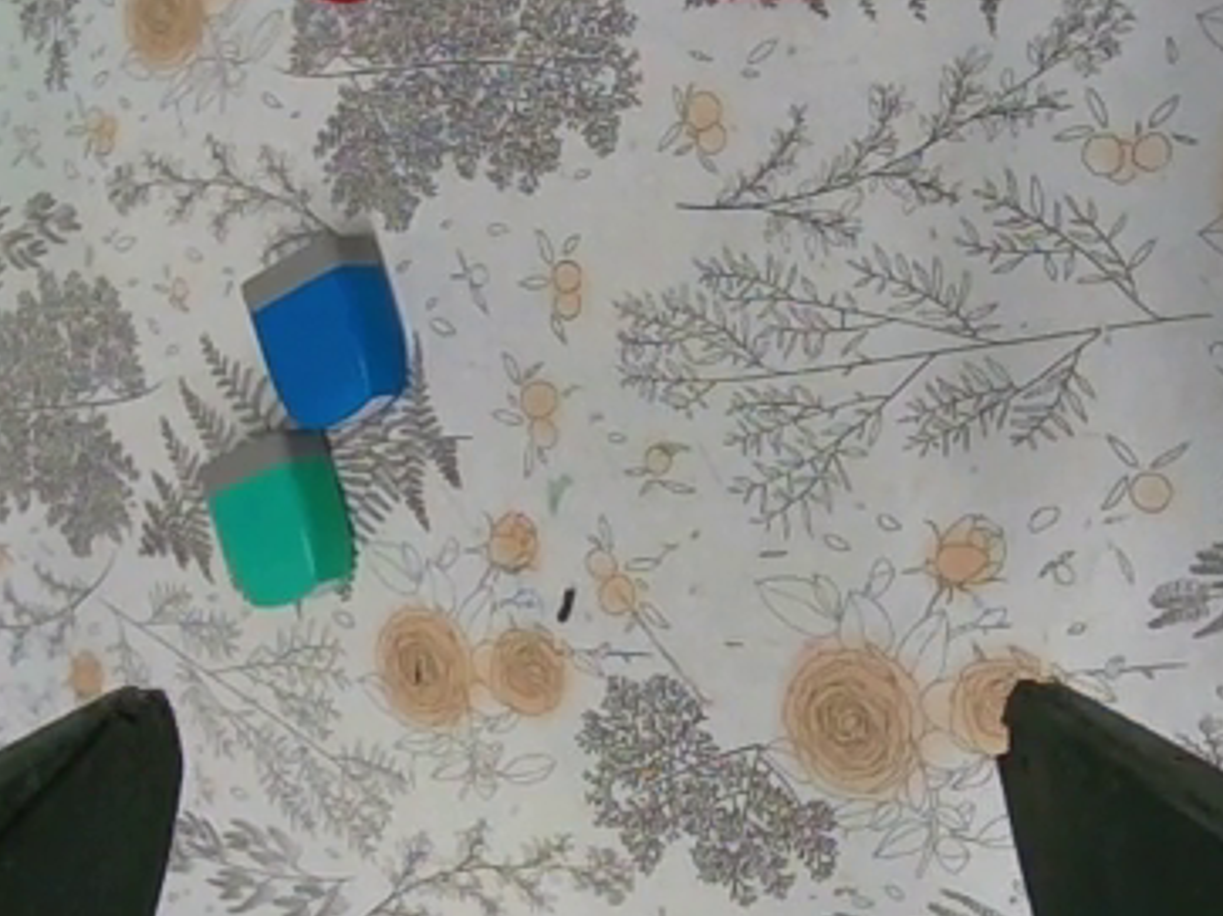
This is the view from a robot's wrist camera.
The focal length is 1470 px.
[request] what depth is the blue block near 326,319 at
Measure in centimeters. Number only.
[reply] 43.9
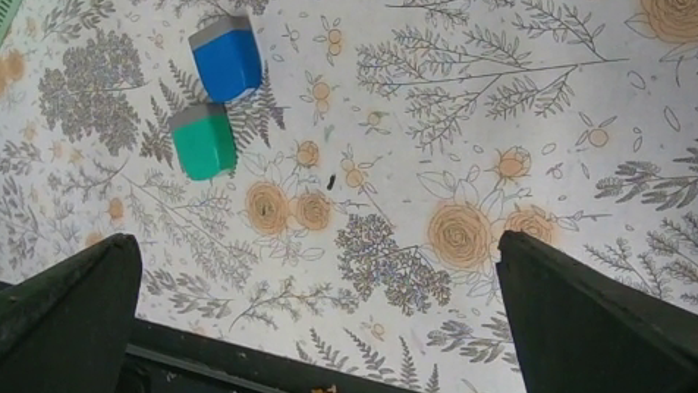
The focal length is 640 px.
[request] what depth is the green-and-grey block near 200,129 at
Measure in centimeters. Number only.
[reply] 45.5
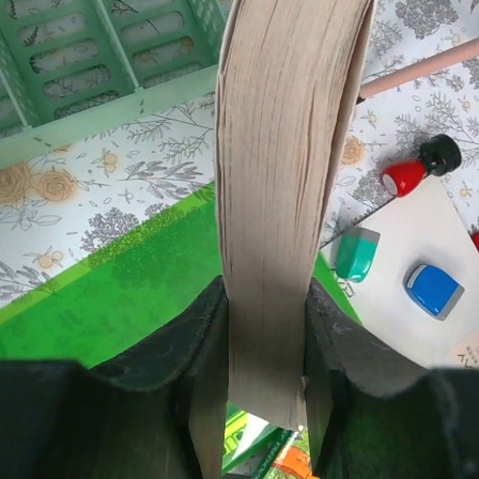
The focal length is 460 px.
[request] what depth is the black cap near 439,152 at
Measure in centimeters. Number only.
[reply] 46.4
